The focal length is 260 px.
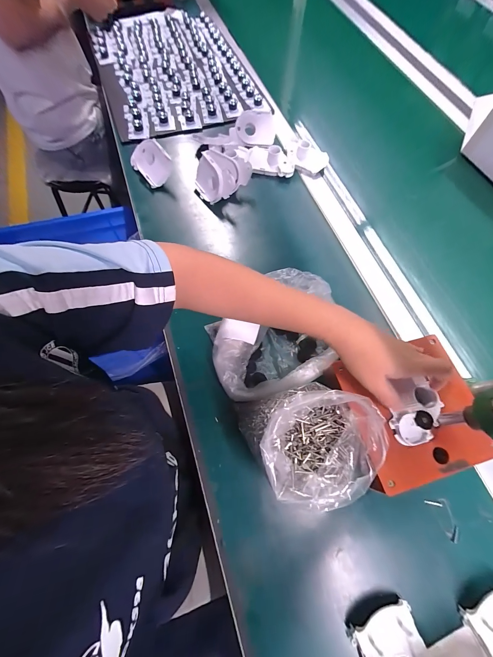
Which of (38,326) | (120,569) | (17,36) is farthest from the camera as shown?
(17,36)

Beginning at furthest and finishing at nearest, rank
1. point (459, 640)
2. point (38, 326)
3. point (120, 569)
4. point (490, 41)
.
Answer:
point (490, 41), point (459, 640), point (38, 326), point (120, 569)

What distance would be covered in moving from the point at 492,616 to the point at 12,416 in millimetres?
502

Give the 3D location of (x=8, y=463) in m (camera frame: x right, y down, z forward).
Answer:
(-0.151, 0.086, 0.167)

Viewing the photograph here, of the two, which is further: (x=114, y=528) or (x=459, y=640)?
(x=459, y=640)

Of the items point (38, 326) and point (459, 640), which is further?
point (459, 640)

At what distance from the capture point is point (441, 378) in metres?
0.273

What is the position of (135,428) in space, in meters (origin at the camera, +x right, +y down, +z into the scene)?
(-0.102, 0.091, 0.241)

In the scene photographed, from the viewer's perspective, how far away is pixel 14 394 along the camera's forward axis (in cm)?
16.9

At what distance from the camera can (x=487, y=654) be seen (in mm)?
274

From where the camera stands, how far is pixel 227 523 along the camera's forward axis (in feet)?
1.058

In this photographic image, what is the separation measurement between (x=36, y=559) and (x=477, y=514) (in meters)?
0.465

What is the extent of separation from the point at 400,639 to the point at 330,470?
0.204m

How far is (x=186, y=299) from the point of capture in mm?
318

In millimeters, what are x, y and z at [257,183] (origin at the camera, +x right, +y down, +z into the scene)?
(22, -297, 539)

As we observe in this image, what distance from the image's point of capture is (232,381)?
35.2cm

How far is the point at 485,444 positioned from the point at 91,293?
1.447ft

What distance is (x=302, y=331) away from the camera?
295mm

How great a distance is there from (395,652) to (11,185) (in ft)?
6.952

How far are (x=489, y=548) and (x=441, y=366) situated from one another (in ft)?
0.831

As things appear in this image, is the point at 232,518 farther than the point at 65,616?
Yes

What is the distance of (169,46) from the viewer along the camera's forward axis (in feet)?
2.255

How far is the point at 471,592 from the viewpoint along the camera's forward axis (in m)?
0.297
